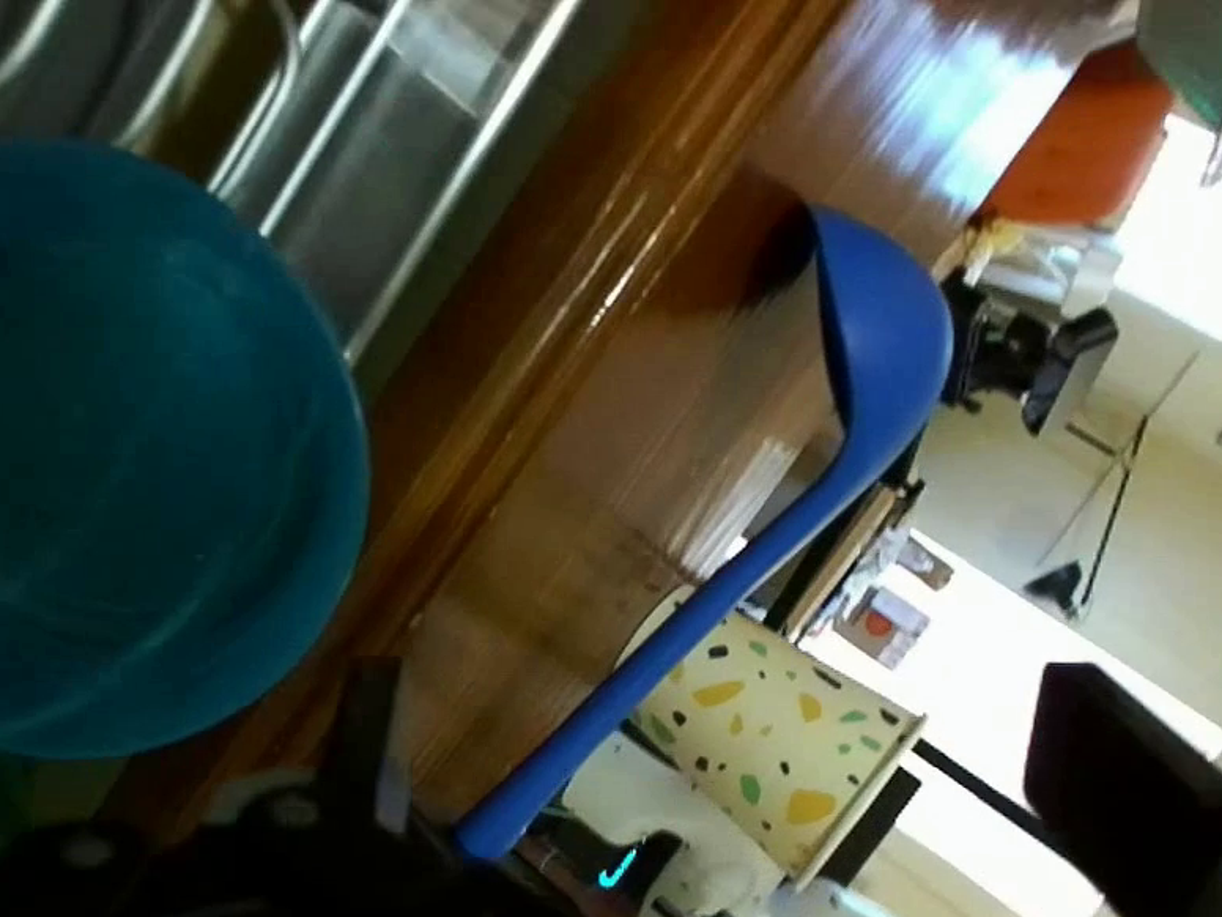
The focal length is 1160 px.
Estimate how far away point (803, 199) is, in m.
0.338
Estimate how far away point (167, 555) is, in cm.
26.6
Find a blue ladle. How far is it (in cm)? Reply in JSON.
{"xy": [707, 616], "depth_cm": 33.8}
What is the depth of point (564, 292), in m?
0.281
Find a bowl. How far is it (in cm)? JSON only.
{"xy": [49, 443], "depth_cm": 26.2}
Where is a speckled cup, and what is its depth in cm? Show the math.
Pixel: (772, 725)
Opposite edges: (717, 802), (822, 664)
Size in the image = sqrt((822 - 717)^2 + (802 - 664)^2) = 173 px
Actual size: about 6.9 cm
Depth = focal length * actual size / size in the image = 1160 * 6.9 / 173 = 46.3 cm
